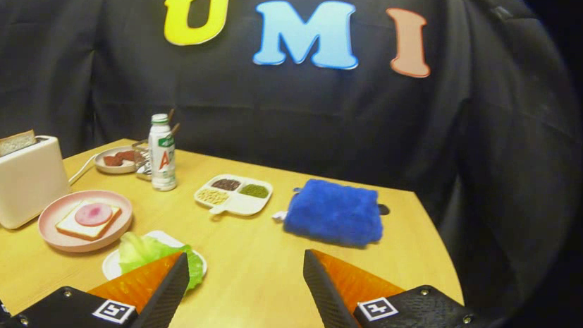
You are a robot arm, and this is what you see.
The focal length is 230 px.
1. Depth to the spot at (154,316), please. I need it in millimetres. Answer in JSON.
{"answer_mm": 58}
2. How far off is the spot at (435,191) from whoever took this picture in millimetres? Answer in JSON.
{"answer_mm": 658}
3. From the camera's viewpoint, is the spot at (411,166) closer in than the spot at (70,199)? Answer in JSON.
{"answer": false}
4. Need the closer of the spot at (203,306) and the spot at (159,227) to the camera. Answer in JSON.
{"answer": "spot at (203,306)"}
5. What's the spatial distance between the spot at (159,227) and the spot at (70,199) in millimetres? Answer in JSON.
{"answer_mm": 211}
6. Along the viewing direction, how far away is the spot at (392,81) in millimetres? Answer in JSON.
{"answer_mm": 566}
